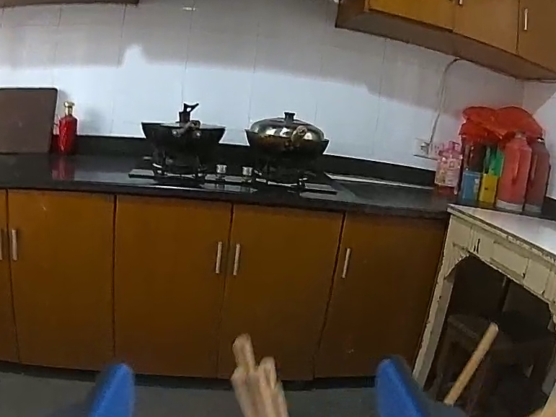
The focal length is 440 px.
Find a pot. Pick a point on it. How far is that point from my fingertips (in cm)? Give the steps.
Where the fingertips would meet: pixel (256, 371), depth ≈ 13.1 cm
Pot: pixel (284, 138), depth ≈ 155.8 cm
Forward = object depth − fingertip depth = 155.8 − 13.1 = 142.7 cm
Right of the fingertips ≈ 9.9 cm
Down from the fingertips ≈ -45.9 cm
Distance = √(forward² + right² + down²) = √(142.7² + 9.9² + (-45.9)²) = 150.2 cm
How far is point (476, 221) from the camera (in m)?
1.308
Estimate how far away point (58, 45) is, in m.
1.660
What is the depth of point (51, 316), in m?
1.445
